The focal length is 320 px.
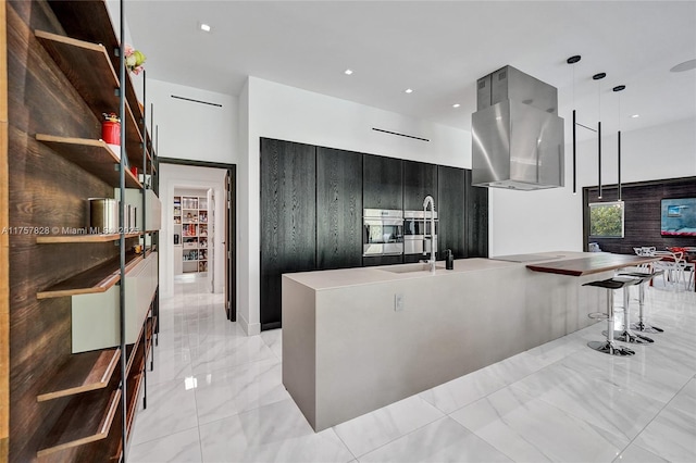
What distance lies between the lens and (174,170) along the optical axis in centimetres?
602

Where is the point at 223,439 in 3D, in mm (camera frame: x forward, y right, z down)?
(1911, -749, 1252)

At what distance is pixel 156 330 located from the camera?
3725 mm

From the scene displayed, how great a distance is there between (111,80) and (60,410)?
1353 millimetres

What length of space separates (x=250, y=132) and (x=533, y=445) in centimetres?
385

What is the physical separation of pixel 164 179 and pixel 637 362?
7.12m

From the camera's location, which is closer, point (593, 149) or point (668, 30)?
point (668, 30)

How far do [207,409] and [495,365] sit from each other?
7.85 feet

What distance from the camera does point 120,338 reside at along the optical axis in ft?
4.36

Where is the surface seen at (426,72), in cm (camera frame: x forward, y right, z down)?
(382, 95, -192)

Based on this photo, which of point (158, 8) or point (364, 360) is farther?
point (158, 8)

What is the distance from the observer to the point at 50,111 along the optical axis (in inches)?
46.2

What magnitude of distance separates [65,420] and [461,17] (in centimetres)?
371

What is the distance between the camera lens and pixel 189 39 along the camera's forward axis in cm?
313

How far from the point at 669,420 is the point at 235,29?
4.54 metres

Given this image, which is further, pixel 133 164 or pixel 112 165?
pixel 133 164

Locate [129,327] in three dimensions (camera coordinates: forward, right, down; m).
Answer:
(1.39, -0.95, 0.42)

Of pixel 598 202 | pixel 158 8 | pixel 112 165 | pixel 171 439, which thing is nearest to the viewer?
pixel 112 165

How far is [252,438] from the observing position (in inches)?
75.6

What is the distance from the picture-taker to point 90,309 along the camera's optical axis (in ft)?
4.10

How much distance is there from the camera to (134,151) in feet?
7.78

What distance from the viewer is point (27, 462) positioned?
997 millimetres

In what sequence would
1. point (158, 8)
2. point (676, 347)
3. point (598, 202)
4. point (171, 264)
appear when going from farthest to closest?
point (598, 202)
point (171, 264)
point (676, 347)
point (158, 8)
